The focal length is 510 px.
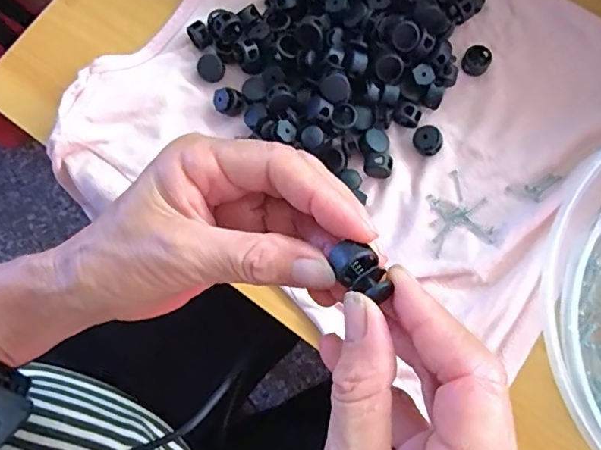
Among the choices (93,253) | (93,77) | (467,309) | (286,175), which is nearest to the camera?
(286,175)

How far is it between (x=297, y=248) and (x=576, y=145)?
0.705 feet

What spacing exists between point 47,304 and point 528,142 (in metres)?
0.281

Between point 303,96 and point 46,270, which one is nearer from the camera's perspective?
point 46,270

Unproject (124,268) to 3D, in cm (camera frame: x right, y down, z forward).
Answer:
(-7.0, 1.7, 20.3)

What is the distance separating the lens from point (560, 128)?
31.3 cm

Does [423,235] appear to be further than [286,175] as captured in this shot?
Yes

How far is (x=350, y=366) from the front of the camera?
0.165 meters

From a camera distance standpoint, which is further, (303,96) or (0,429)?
(303,96)

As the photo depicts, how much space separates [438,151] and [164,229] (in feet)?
0.610

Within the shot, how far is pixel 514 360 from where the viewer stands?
29.0cm

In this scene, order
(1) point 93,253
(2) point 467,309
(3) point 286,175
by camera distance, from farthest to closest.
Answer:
1. (2) point 467,309
2. (1) point 93,253
3. (3) point 286,175

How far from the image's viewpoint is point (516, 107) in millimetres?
320

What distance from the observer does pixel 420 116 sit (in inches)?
12.19

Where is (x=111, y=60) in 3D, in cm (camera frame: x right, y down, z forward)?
(-12.4, -10.8, 33.3)

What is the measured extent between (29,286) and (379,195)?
19.5cm

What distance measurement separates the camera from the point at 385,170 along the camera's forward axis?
30.7 centimetres

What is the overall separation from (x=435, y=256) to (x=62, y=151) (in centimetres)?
24.1

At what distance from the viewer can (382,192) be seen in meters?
0.312

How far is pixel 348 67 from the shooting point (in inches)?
12.03

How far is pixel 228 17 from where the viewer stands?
1.038 ft

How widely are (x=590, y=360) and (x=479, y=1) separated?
22.9 centimetres

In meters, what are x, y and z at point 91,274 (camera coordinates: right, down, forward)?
(-0.086, 0.020, 0.208)
